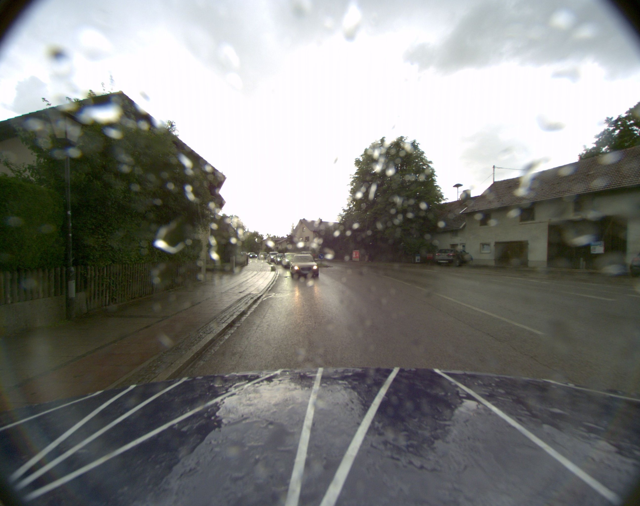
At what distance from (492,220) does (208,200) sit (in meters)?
23.6

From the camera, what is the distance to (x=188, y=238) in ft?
31.2

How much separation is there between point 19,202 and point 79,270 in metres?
1.76

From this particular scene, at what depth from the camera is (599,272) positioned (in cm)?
1439

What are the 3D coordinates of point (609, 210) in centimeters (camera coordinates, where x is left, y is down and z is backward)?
(-1884, -293, -1467)

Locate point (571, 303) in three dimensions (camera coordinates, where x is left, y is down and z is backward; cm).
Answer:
(-713, 137, -641)

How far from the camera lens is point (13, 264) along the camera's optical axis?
147 inches

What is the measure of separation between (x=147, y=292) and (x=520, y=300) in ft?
38.4

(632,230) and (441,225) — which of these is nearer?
(632,230)

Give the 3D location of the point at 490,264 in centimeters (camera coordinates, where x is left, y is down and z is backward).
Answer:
(-1584, 85, -2107)

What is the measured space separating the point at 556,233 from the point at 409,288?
16.0 m

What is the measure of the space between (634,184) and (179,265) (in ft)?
82.2

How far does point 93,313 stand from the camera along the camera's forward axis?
17.1 feet

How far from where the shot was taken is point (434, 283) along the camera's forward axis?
10.9 metres

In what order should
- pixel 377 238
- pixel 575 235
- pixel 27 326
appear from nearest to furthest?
pixel 27 326 → pixel 575 235 → pixel 377 238

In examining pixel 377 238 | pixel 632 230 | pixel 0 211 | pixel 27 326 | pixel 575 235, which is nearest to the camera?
pixel 0 211

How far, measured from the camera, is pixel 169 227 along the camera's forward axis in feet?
25.7

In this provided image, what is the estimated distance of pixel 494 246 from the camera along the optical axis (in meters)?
20.7

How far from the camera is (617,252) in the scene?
1439 cm

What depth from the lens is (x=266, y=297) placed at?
28.4 ft

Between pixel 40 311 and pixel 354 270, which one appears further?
pixel 354 270

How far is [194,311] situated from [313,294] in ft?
14.0

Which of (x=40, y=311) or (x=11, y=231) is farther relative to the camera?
(x=40, y=311)
